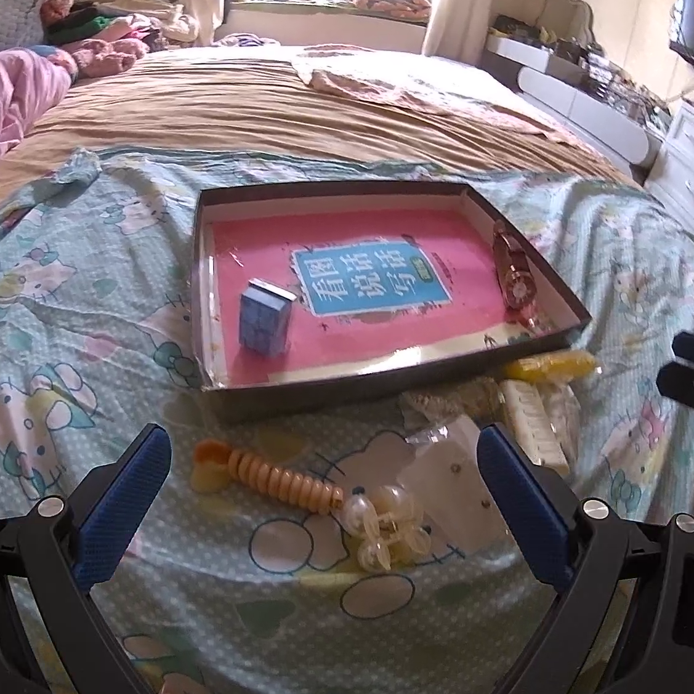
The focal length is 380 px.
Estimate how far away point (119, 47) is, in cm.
108.9
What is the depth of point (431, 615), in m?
0.15
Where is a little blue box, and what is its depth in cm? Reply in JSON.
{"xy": [265, 306], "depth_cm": 22.6}
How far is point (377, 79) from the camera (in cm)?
88.2
